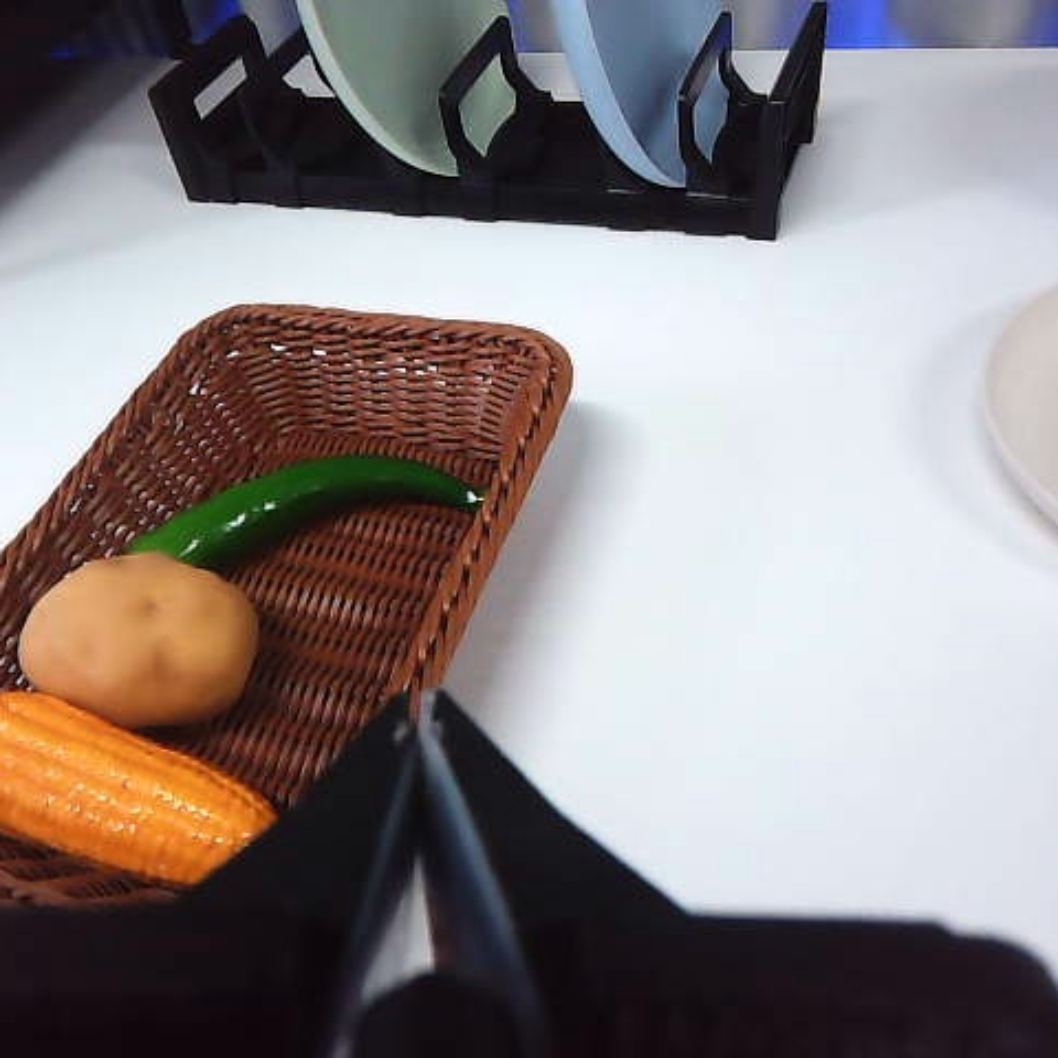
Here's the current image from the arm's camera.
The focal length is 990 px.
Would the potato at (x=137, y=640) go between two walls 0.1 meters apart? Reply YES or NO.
YES

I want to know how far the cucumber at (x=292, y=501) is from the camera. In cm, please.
42.4

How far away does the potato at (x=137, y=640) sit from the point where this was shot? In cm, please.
34.3

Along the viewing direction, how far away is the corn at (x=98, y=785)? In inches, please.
12.7

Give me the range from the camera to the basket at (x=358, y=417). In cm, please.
48.2

